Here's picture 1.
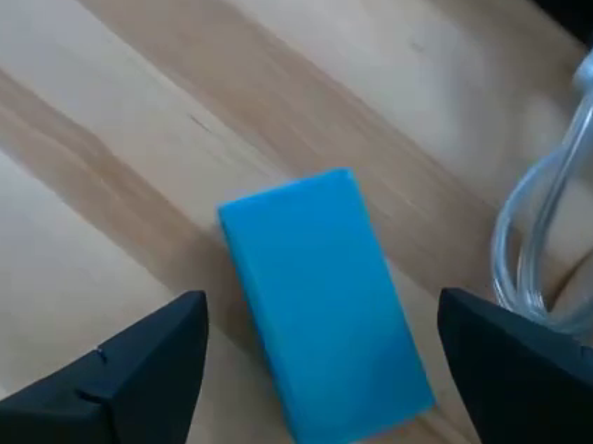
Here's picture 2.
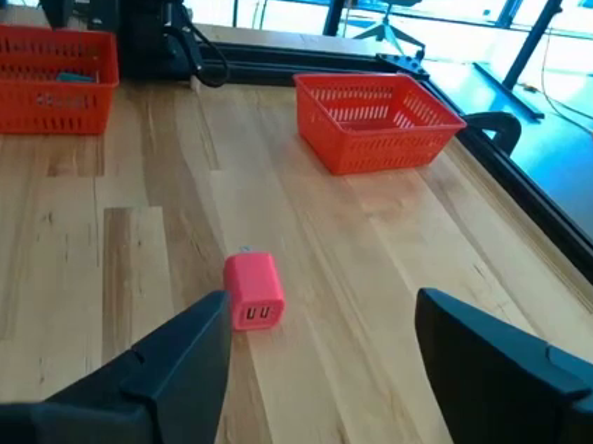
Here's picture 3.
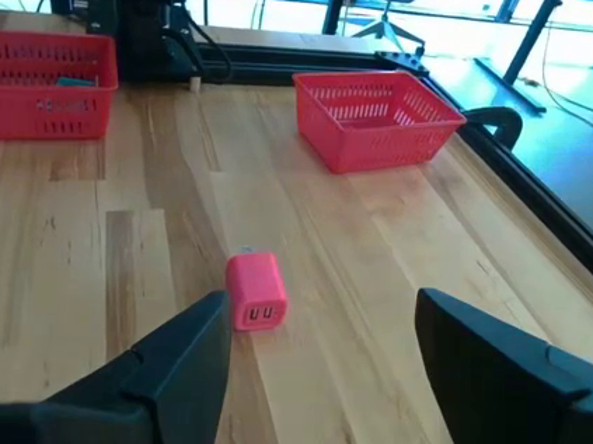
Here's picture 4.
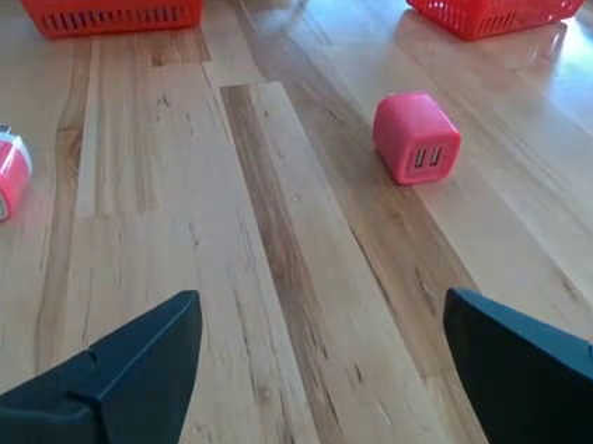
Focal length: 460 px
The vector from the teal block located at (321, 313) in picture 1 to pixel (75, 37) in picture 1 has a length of 99 mm.
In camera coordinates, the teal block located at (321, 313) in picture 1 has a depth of 100 mm.
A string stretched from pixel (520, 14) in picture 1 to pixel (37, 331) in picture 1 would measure 165 mm.
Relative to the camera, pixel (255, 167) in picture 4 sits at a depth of 257 mm.
